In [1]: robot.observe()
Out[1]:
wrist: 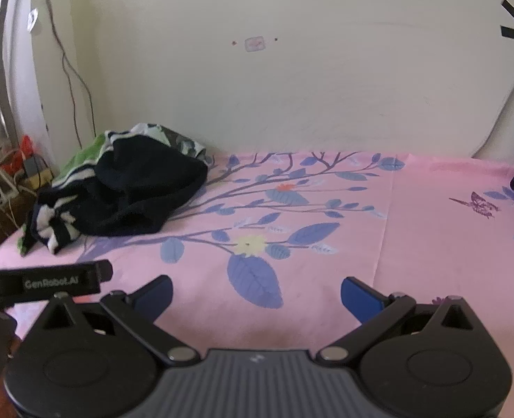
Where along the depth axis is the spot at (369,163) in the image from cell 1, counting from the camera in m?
~0.386 m
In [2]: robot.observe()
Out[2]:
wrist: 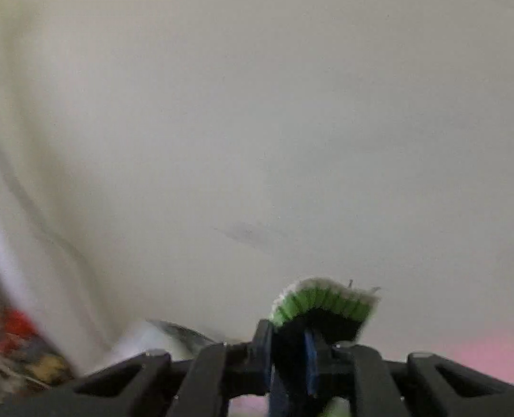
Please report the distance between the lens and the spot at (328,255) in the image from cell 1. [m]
~0.210 m
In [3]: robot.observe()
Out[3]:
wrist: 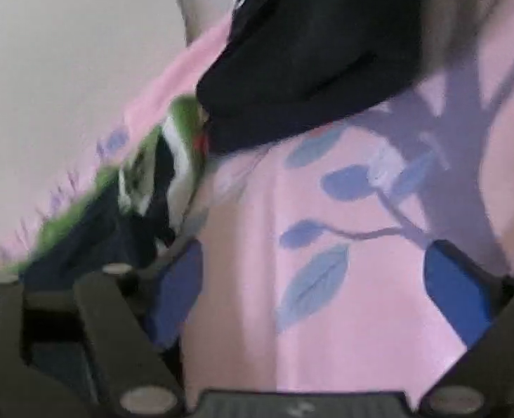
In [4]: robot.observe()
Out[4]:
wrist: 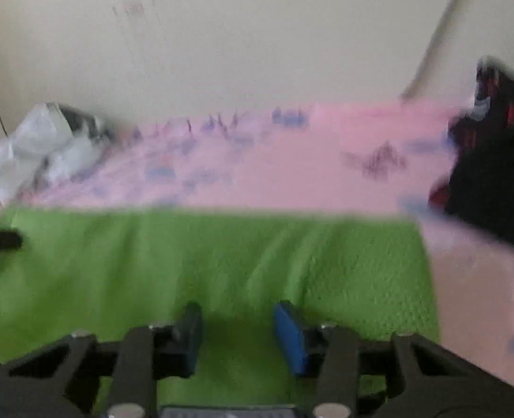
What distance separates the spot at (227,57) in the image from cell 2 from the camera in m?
~0.409 m
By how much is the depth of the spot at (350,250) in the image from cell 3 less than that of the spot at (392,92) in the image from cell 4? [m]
0.188 m
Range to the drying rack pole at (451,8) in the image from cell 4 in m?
~0.308 m
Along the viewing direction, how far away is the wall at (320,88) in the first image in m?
~0.377 m
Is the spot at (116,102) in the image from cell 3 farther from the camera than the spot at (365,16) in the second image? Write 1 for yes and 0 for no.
1
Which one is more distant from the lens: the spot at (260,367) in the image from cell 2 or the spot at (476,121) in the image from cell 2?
the spot at (476,121) in the image from cell 2
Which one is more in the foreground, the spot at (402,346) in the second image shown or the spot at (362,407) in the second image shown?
the spot at (362,407) in the second image shown
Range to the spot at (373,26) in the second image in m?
~0.307 m
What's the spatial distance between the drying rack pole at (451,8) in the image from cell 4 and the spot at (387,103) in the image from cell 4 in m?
~0.152 m
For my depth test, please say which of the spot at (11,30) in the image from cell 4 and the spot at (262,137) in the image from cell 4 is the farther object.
the spot at (11,30) in the image from cell 4
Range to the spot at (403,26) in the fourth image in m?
~0.347 m
